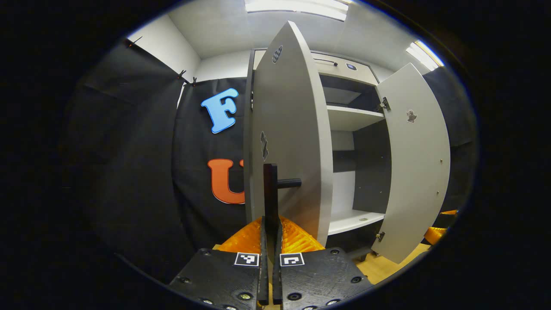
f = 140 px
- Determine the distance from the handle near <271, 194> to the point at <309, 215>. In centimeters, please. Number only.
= 4
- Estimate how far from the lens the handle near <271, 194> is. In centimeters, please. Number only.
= 12
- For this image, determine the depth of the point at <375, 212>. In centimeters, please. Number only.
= 40
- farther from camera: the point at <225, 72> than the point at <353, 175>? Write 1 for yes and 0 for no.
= 1
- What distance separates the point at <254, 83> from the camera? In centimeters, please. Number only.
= 32
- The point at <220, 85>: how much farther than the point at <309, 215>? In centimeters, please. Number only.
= 63
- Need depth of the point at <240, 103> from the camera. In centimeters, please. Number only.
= 74
